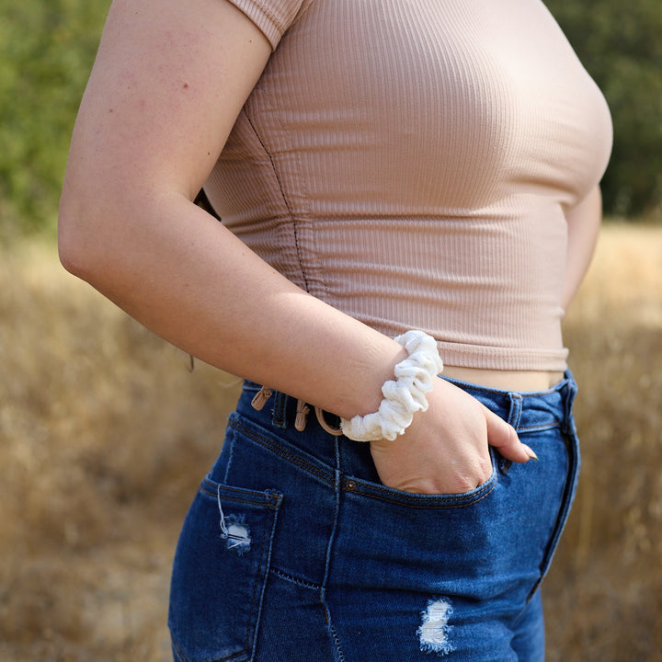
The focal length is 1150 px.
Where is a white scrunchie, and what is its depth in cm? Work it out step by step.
Pixel: (400, 392)
Edge pixels: (367, 440), (435, 341)
Apparent size = sqrt((435 - 367)^2 + (440 - 341)^2) = 120 px
True size: about 9.0 cm
Depth = focal length * true size / apparent size = 1150 * 9.0 / 120 = 86.2 cm
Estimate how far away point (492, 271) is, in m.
0.955
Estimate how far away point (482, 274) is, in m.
0.951
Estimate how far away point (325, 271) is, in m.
0.939
